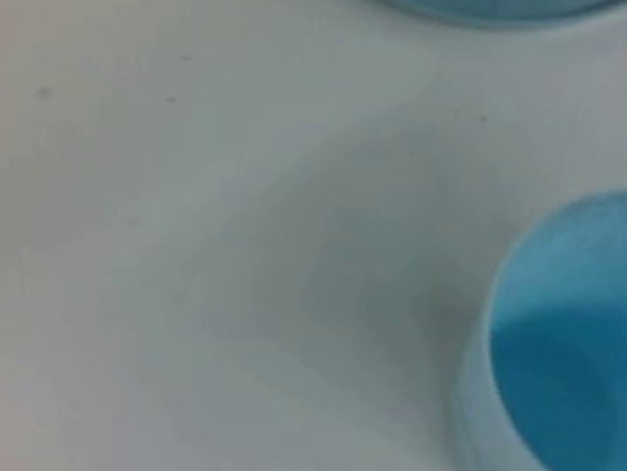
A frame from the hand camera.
Camera-to-point (168, 367) range? 13.5 inches
Out of point (212, 411) and point (612, 91), which one is the farther away? Point (612, 91)
Range to point (76, 131)? 14.9 inches
Estimate how far from the lens point (17, 121) is. 14.9 inches
From the camera, how far is point (212, 181)? 14.7 inches
depth of point (188, 270) 14.1 inches
Estimate the distance that separates point (212, 181) and point (17, 121). 2.9 inches
